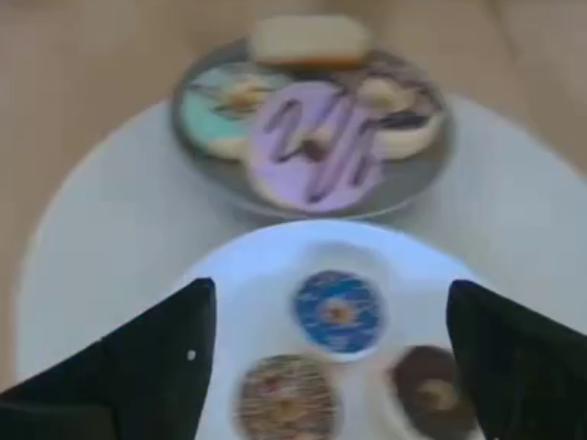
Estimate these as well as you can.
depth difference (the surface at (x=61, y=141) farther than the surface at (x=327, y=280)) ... 76 mm
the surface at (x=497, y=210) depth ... 328 mm
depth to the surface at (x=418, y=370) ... 232 mm
